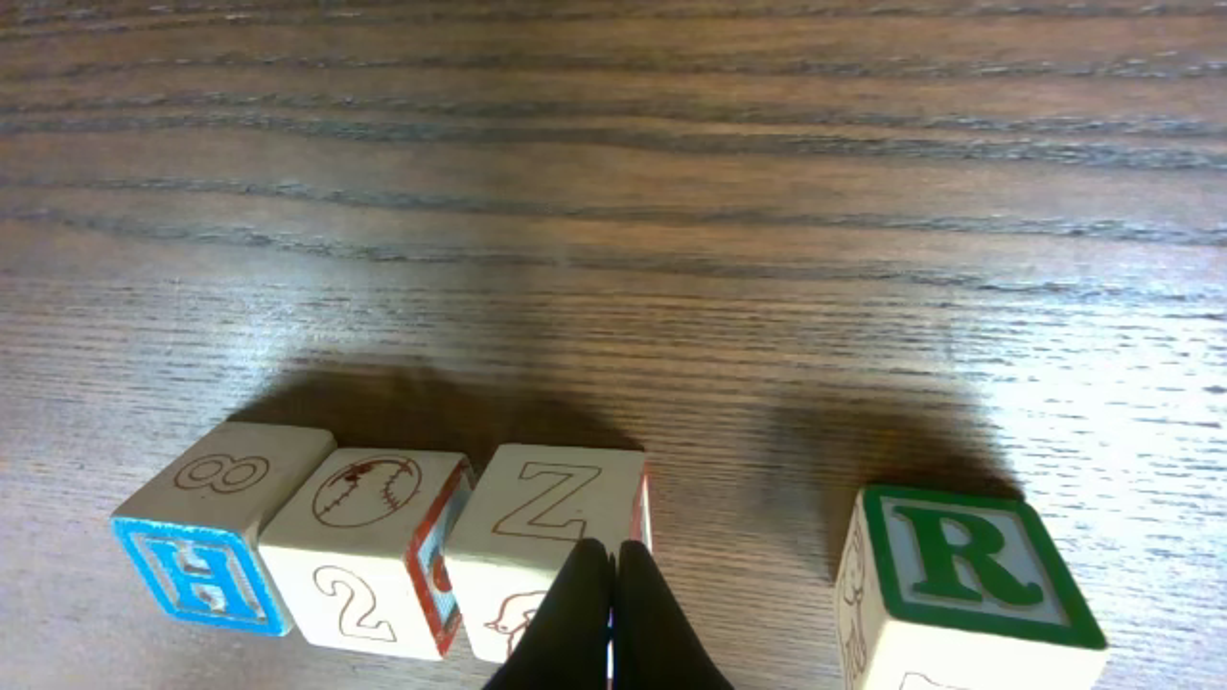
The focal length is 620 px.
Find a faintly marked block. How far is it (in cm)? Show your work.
Location: (351, 543)
Edge pixels: (353, 648), (371, 451)
Span in pixels = sqrt((371 - 353)**2 + (648 - 451)**2) = 198 px
Physical span ~ 3.8 cm
Distance from the camera = focal length * physical span / span in pixels = 620 * 3.8 / 198 = 11.9 cm
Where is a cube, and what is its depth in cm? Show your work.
Location: (188, 520)
Edge pixels: (190, 619), (236, 423)
Span in pixels = sqrt((236 - 190)**2 + (619 - 423)**2) = 201 px
Physical span ~ 4.0 cm
Distance from the camera = focal length * physical span / span in pixels = 620 * 4.0 / 201 = 12.3 cm
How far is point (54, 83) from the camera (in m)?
0.109
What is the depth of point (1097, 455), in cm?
10.3
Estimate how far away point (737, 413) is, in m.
0.114
